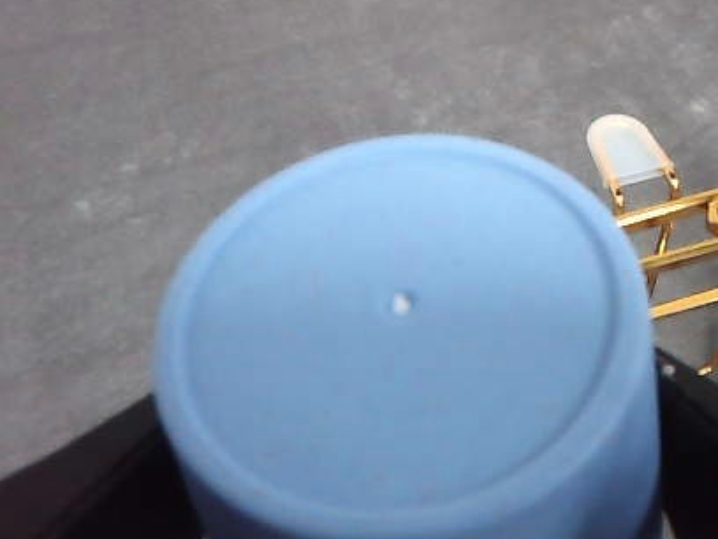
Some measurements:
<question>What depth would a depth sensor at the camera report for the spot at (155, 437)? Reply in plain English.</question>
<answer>Seen from the camera, the spot at (155, 437) lies at a depth of 105 mm.</answer>
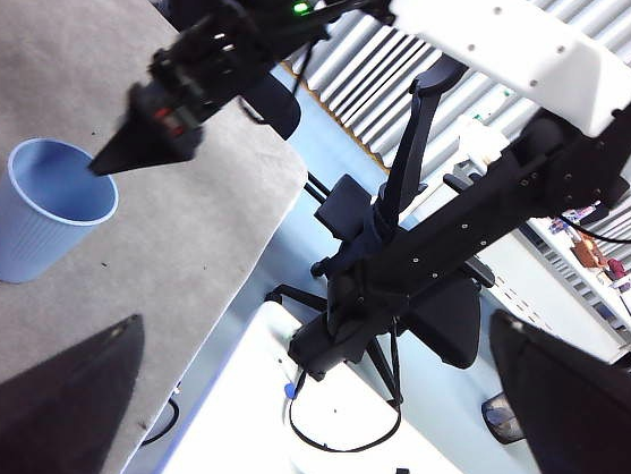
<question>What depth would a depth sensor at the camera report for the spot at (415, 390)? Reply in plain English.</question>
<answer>Seen from the camera, the spot at (415, 390) lies at a depth of 2043 mm.</answer>
